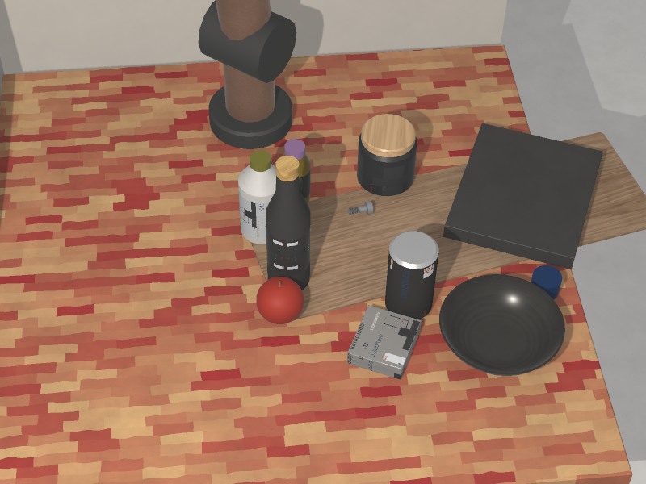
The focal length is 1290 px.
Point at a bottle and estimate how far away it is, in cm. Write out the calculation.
Pixel: (288, 226)
Edges: (266, 223), (309, 223)
Apparent size = 309 - 266 = 43 px
True size ≈ 5.8 cm
Distance from the camera = focal length · true size / apparent size = 1290 · 5.8 / 43 = 174.0 cm
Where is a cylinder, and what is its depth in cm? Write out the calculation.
Pixel: (547, 280)
Edges: (535, 269), (560, 288)
Apparent size = √((560 - 535)² + (288 - 269)²) = 31 px
True size ≈ 4.5 cm
Distance from the camera = focal length · true size / apparent size = 1290 · 4.5 / 31 = 187.3 cm
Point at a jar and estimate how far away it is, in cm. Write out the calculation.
Pixel: (387, 155)
Edges: (384, 195), (390, 113)
Apparent size = √((390 - 384)² + (195 - 113)²) = 82 px
True size ≈ 12.2 cm
Distance from the camera = focal length · true size / apparent size = 1290 · 12.2 / 82 = 191.9 cm
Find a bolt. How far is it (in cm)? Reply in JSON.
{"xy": [362, 209], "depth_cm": 189.7}
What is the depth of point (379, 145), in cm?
186.4
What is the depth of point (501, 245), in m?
1.852
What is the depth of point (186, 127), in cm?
202.7
